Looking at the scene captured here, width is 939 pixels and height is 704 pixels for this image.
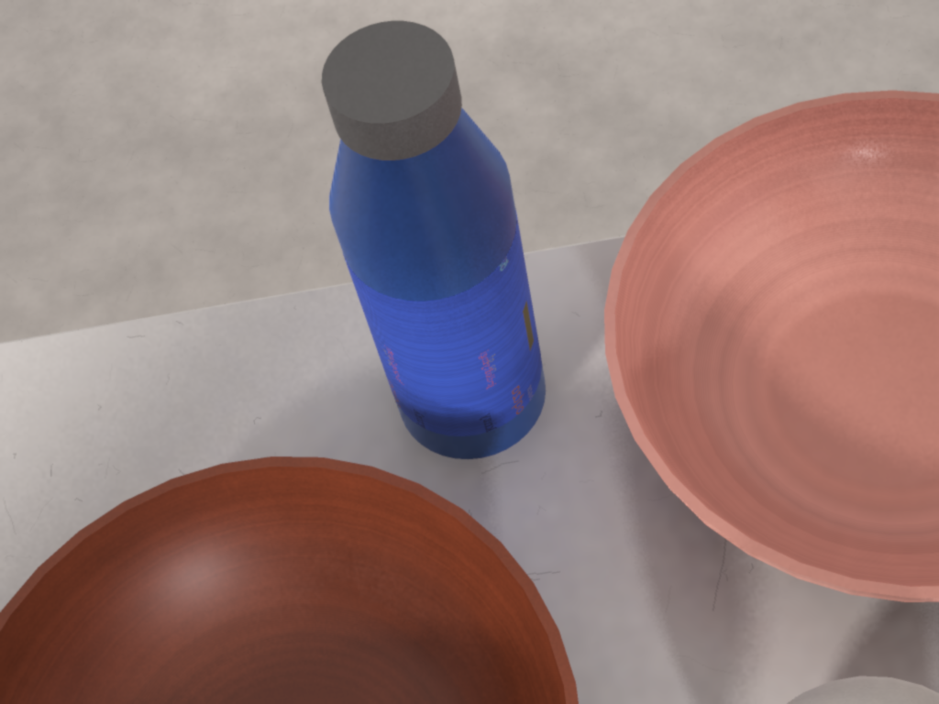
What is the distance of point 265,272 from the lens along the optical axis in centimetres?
140.6

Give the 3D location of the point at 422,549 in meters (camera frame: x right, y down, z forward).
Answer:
(-0.013, 0.053, 0.397)

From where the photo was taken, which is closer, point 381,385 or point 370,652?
point 370,652

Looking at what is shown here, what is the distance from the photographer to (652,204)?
0.43 meters

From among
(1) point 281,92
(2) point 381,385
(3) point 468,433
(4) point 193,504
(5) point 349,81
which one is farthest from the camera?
(1) point 281,92

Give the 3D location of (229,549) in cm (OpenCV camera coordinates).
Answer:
(-6.6, 5.5, 41.0)

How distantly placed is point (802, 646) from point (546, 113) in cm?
110.7

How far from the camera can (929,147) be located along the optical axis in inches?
17.58

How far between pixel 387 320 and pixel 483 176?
0.05m

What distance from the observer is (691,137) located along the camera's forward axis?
1.42 meters

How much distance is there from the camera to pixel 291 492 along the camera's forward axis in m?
0.40

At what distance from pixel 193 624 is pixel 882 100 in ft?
0.83

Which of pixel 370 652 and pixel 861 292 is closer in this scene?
pixel 370 652

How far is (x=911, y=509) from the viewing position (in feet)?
1.35

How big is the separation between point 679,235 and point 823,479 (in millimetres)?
83

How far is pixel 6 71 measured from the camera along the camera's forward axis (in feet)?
5.21

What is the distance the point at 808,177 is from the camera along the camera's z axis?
45.4 cm
